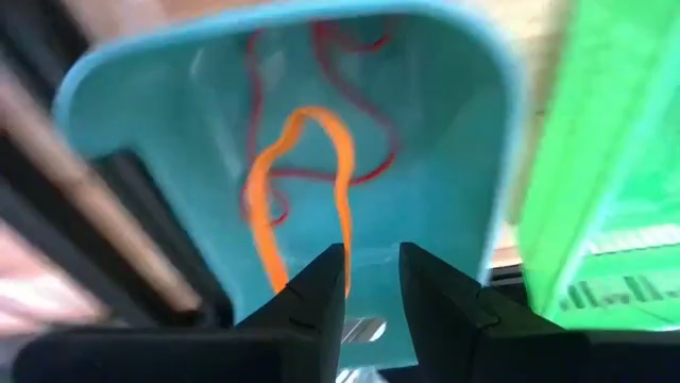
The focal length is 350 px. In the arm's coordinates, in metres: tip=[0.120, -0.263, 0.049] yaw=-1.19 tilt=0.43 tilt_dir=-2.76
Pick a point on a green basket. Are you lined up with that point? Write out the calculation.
Green basket: at (600, 214)
Going straight down, the gripper lands at: (366, 148)
Offset right in the picture ≈ 0.069 m
Offset up in the picture ≈ 0.012 m (measured in the arm's xy plane; from this camera angle, the point appears below the landing spot)
Picture right, in the arm's axes = (cos(yaw), sin(yaw)) = (cos(-1.19), sin(-1.19)) = (0.372, -0.928)
Picture up, in the arm's axes = (-sin(yaw), cos(yaw)) = (0.928, 0.372)
Move = offset right × picture right + offset up × picture up = 0.069 × (0.372, -0.928) + 0.012 × (0.928, 0.372) = (0.037, -0.060) m
New position = tip + move = (0.120, -0.263) + (0.037, -0.060) = (0.157, -0.323) m
Length of the move = √(0.037² + (-0.060)²) = 0.070 m
Lined up (within 0.02 m)? 0.070 ≥ 0.02, so no
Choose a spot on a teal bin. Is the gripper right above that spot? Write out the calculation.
Teal bin: at (154, 99)
Going straight down, the gripper lands at: (366, 148)
Offset right in the picture ≈ -0.066 m
Offset up in the picture ≈ 0.040 m
Picture right, in the arm's axes = (cos(yaw), sin(yaw)) = (cos(-1.19), sin(-1.19)) = (0.372, -0.928)
Picture up, in the arm's axes = (-sin(yaw), cos(yaw)) = (0.928, 0.372)
Move = offset right × picture right + offset up × picture up = -0.066 × (0.372, -0.928) + 0.040 × (0.928, 0.372) = (0.013, 0.076) m
New position = tip + move = (0.120, -0.263) + (0.013, 0.076) = (0.133, -0.187) m
Length of the move = √(0.013² + 0.076²) = 0.077 m
Lined up (within 0.02 m)? 0.077 ≥ 0.02, so no
